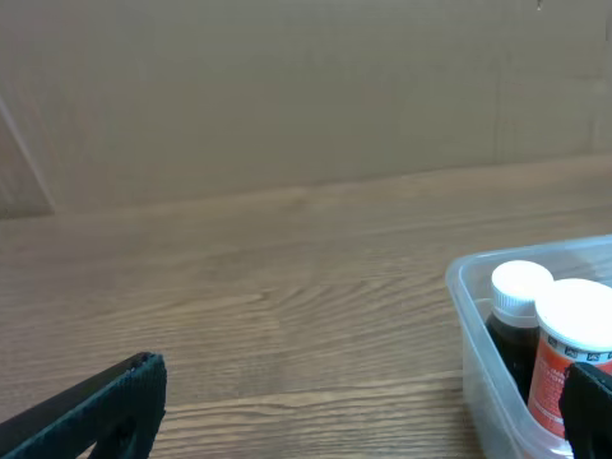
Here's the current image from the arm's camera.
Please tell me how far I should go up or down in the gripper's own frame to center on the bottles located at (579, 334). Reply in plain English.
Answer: Shift 2.1cm down.
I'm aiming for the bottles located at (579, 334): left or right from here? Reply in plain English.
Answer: My answer: right.
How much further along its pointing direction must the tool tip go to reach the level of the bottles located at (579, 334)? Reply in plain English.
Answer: Estimated 4.0cm.
